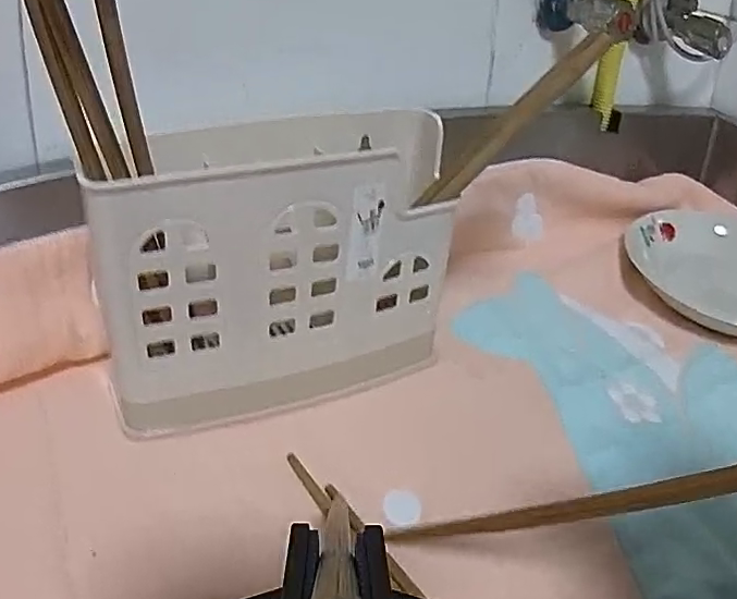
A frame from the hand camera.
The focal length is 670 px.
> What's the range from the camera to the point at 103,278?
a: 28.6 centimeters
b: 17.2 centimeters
a
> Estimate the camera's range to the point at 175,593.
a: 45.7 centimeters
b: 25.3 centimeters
b
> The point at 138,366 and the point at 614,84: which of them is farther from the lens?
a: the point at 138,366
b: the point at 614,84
b
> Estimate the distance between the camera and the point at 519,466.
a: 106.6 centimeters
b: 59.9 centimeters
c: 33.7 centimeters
c
